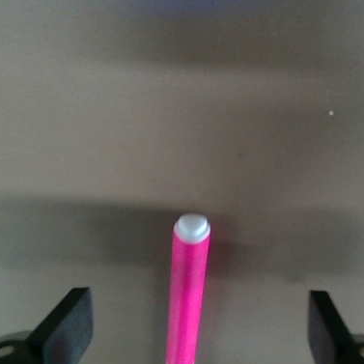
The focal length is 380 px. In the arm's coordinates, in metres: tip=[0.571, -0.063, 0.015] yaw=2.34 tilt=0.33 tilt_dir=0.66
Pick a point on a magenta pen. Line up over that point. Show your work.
Magenta pen: pixel (186, 308)
Going straight down, the gripper lands at: (205, 279)
Error right in the picture ≈ -0.009 m
Error up in the picture ≈ -0.016 m
Picture right, in the arm's axes = (cos(yaw), sin(yaw)) = (cos(2.34), sin(2.34)) = (-0.696, 0.718)
Picture up, in the arm's axes = (-sin(yaw), cos(yaw)) = (-0.718, -0.696)
Move = error right × picture right + error up × picture up = -0.009 × (-0.696, 0.718) + (-0.016) × (-0.718, -0.696) = (0.018, 0.005) m
New position = tip + move = (0.571, -0.063) + (0.018, 0.005) = (0.589, -0.058) m
Distance to move = √(0.018² + 0.005²) = 0.019 m
Already lined up (within 0.02 m)? 0.019 < 0.02, so yes
